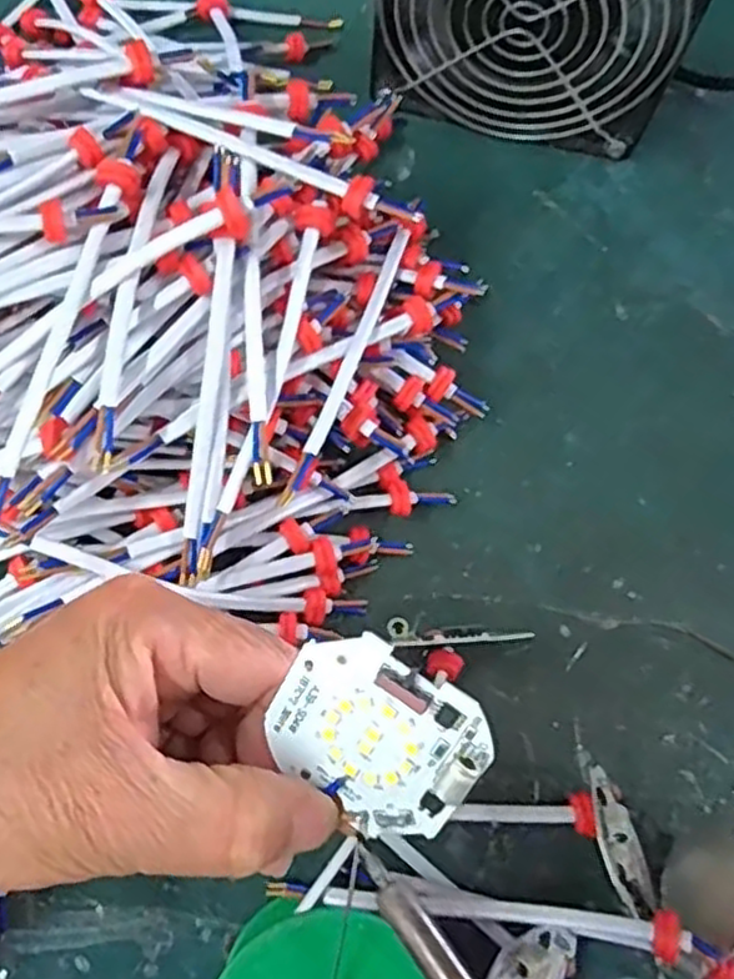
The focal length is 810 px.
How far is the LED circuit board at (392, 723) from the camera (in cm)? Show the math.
Edge pixels: (283, 678), (465, 798)
Physical size ≈ 4.9 cm
Size in pixels = √((465 - 283)² + (798 - 678)²) = 218 px
Depth = focal length × physical size / size in pixels = 810 × 4.9 / 218 = 18.2 cm
